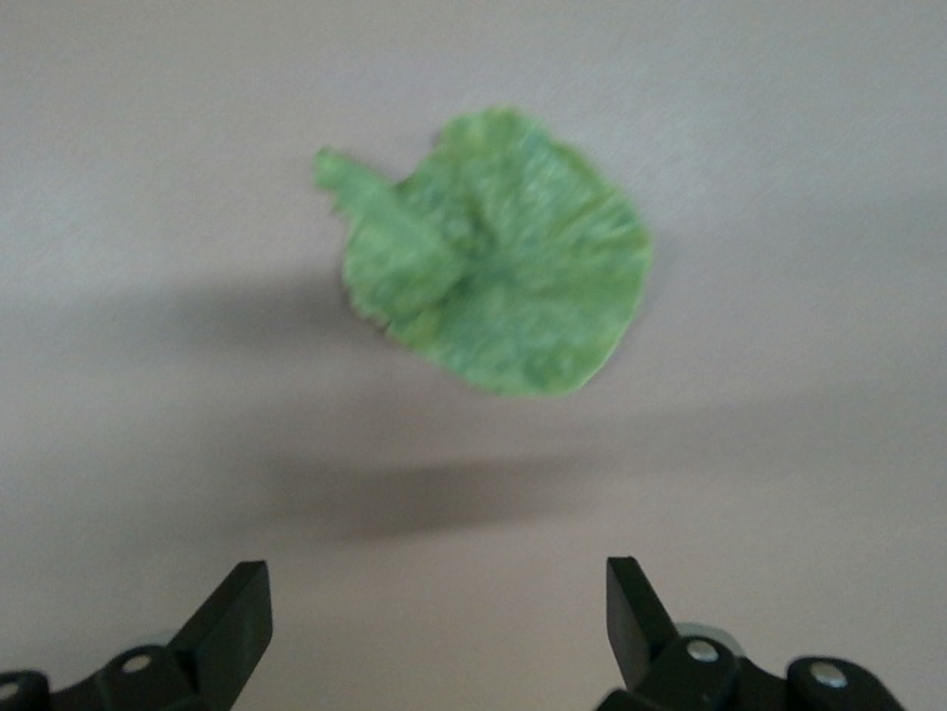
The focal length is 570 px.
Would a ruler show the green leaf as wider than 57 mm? Yes.
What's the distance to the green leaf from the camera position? 236 mm.
